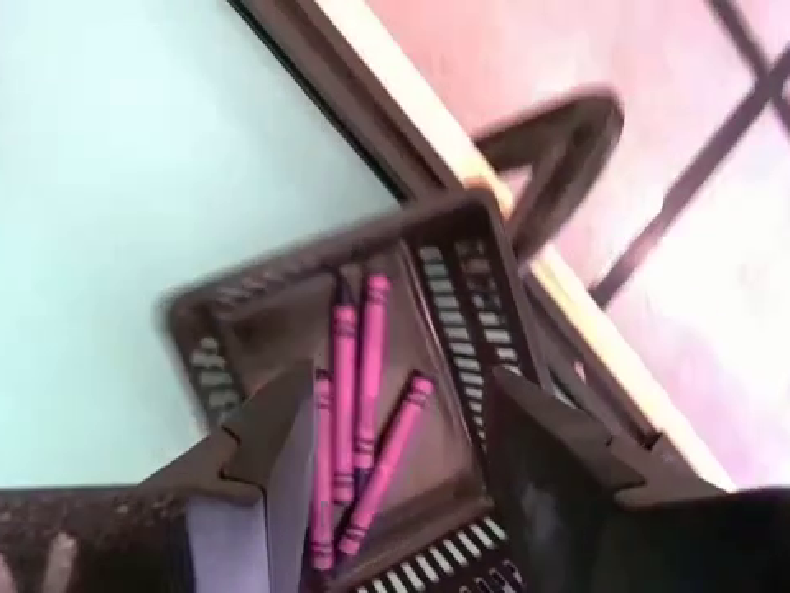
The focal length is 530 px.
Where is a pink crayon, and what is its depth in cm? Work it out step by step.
Pixel: (344, 315)
Opposite edges: (344, 282), (344, 503)
Size in pixels = 503 − 282 = 221 px
True size ≈ 9.0 cm
Distance = focal length × true size / size in pixels = 530 × 9.0 / 221 = 21.6 cm
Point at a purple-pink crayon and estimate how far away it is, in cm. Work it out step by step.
Pixel: (422, 386)
Opposite edges: (346, 553), (425, 378)
Size in pixels = √((425 − 346)² + (553 − 378)²) = 192 px
True size ≈ 7.9 cm
Distance = focal length × true size / size in pixels = 530 × 7.9 / 192 = 21.8 cm
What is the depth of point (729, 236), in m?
1.219
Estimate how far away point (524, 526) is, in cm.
8.7
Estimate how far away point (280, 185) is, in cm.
21.9
